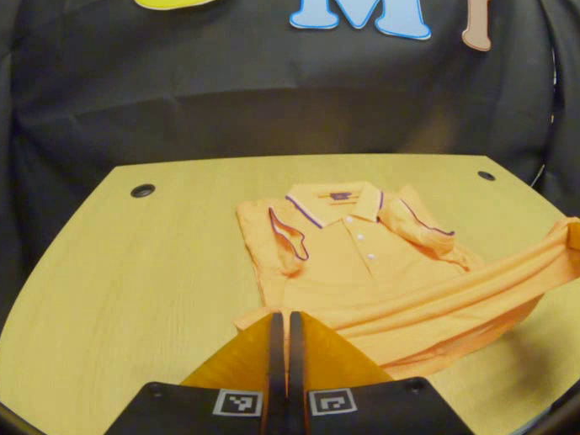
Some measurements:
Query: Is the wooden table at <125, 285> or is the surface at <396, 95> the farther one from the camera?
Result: surface at <396, 95>
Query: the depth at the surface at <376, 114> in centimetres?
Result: 63.4
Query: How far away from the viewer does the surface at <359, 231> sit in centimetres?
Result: 41.1
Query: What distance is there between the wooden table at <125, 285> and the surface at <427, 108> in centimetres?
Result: 82.4
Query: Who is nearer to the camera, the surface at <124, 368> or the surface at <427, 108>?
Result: surface at <124, 368>
